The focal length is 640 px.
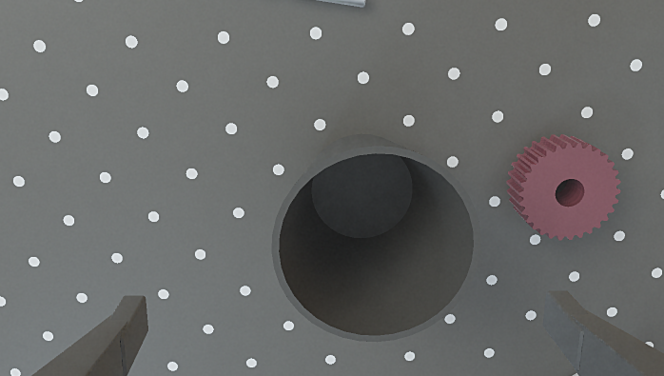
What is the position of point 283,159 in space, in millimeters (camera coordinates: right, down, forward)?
(-26, -15, 339)

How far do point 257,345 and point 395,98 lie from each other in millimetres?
161

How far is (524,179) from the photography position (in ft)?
1.06

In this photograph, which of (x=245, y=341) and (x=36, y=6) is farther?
(x=245, y=341)

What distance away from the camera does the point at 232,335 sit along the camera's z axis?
1.203 feet

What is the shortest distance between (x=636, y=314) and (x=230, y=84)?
0.860 ft

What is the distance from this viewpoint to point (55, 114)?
329mm

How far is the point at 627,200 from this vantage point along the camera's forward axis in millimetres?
350

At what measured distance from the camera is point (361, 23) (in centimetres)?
32.0

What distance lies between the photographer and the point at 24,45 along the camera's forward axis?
31.9cm

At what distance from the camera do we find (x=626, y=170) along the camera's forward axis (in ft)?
1.13

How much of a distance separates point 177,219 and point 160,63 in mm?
83

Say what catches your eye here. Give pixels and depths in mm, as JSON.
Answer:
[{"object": "gear", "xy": [575, 198], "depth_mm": 331}]

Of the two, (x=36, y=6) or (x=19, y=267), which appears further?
(x=19, y=267)

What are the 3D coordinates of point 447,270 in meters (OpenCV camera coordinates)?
(0.051, 0.036, 0.281)

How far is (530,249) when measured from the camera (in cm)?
35.6

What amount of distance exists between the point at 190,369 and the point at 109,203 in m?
0.11
